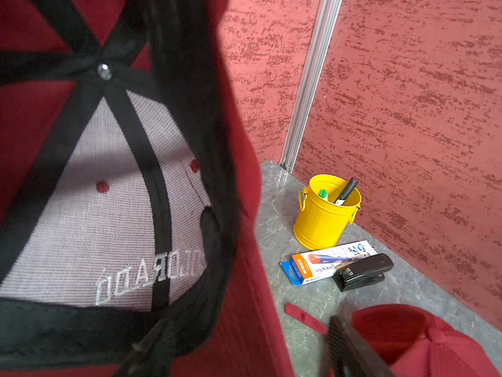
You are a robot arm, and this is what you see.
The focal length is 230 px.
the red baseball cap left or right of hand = Right.
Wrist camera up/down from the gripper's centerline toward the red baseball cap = Down.
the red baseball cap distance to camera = 217 mm.
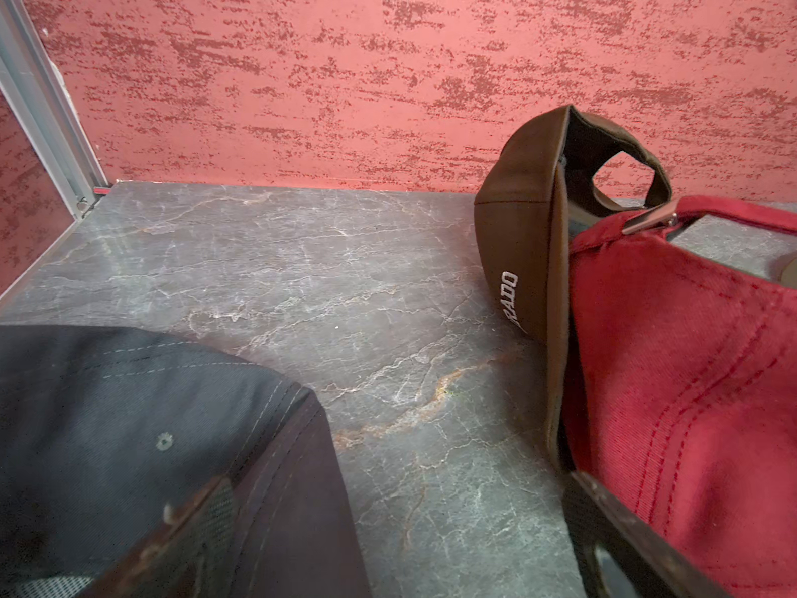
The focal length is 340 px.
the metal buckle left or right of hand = Right.
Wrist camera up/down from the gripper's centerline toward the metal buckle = Up.
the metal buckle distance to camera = 134 mm.
